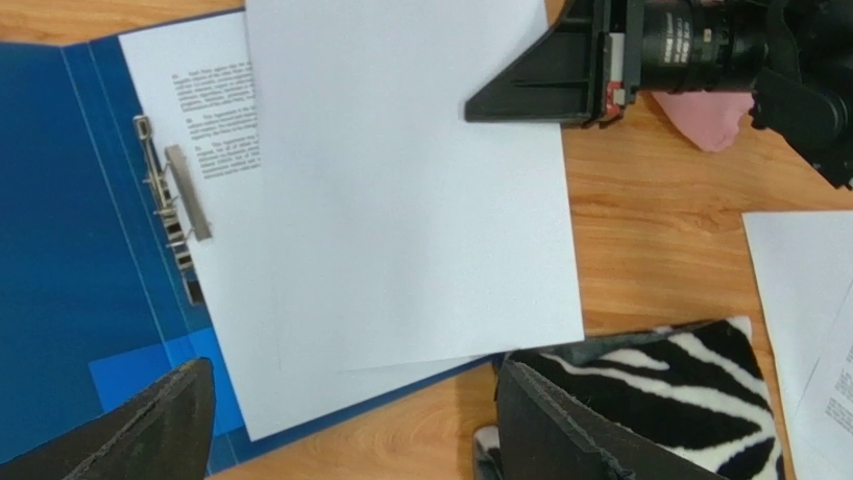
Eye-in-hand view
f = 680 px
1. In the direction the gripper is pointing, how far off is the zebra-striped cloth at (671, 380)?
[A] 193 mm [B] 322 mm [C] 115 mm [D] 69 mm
A
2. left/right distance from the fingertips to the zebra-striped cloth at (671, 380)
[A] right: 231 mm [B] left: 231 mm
A
